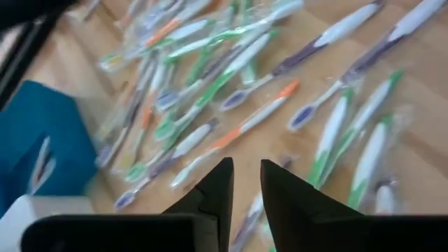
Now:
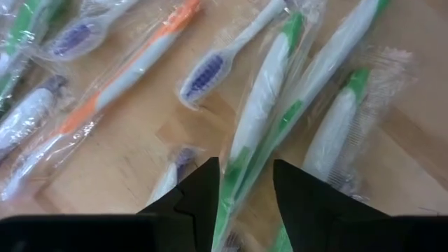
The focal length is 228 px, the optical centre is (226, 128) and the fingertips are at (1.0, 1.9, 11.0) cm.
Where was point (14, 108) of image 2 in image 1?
[187, 134]
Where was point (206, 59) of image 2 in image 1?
[301, 109]
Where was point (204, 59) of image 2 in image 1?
[300, 109]
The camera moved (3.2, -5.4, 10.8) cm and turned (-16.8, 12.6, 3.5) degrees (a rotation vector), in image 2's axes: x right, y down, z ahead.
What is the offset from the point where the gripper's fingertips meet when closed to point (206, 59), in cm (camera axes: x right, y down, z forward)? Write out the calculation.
In image 1: (301, 109)
Lens distortion: small
With the camera's turn undone = (301, 109) rotated by (16.8, -12.6, -3.5) degrees = (248, 37)
Disparity in x = 248 - 206 = 42 px
Pixels from centre = 248 - 226 = 22 px
Depth = (focal length × move right - pixels from centre × move ahead) / disparity = (228 × 3.2 - 22 × 10.8) / 42 = (729.6 - 237.6) / 42 = 492 / 42 = 11.7 cm
Right of the camera = (x - centre x) × depth / focal length = (206 - 226) × 11.7 / 228 = -1.0 cm
Down from the camera = (y - centre y) × depth / focal length = (59 - 128) × 11.7 / 228 = -3.5 cm
From the fingertips = (right, down, depth) - fingertips = (-1.0, -3.5, 11.7) - (1.0, 1.9, 11.0) = (-2.0, -5.4, 0.7) cm
Is that point where the fingertips would close? no
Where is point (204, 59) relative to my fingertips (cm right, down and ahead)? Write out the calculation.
In image 1: (300, 109)
Lens distortion: small
With the camera's turn undone = (300, 109) rotated by (16.8, -12.6, -3.5) degrees = (247, 37)
Disparity in x = 247 - 204 = 43 px
Pixels from centre = 247 - 226 = 21 px
Depth = (focal length × move right - pixels from centre × move ahead) / disparity = (228 × 3.2 - 21 × 10.8) / 43 = (729.6 - 226.8) / 43 = 502.8 / 43 = 11.7 cm
Right of the camera = (x - centre x) × depth / focal length = (204 - 226) × 11.7 / 228 = -1.1 cm
Down from the camera = (y - centre y) × depth / focal length = (59 - 128) × 11.7 / 228 = -3.5 cm
From the fingertips = (right, down, depth) - fingertips = (-1.1, -3.5, 11.7) - (1.0, 1.9, 11.0) = (-2.1, -5.4, 0.7) cm
Is that point where the fingertips would close? no
